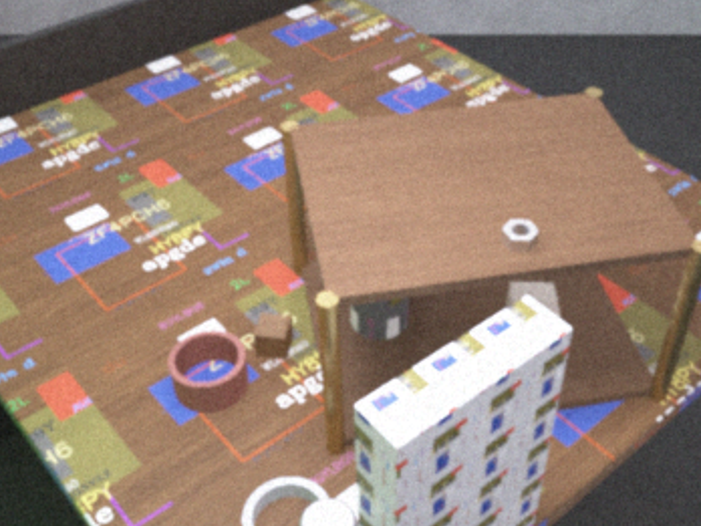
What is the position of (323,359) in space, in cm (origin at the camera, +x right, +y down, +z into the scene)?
(-2.7, 9.9, 92.9)

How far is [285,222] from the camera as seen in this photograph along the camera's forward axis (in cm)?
134.6

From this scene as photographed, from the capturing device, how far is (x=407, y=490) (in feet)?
2.38

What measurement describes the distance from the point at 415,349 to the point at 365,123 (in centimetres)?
28.8

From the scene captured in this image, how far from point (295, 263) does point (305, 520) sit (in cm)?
48.8

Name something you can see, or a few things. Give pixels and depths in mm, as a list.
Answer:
- nut (520, 236): 917 mm

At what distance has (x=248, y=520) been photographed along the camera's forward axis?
3.111 feet

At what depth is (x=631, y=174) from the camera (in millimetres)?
1019

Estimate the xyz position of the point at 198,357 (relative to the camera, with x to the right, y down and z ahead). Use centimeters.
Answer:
(-18.8, 11.8, 113.5)

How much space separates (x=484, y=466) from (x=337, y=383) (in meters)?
0.21

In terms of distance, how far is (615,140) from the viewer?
1.07m

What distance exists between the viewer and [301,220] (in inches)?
47.12

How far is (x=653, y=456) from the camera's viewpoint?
1873 millimetres

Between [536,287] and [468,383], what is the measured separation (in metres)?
0.46

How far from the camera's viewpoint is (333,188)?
101.3cm
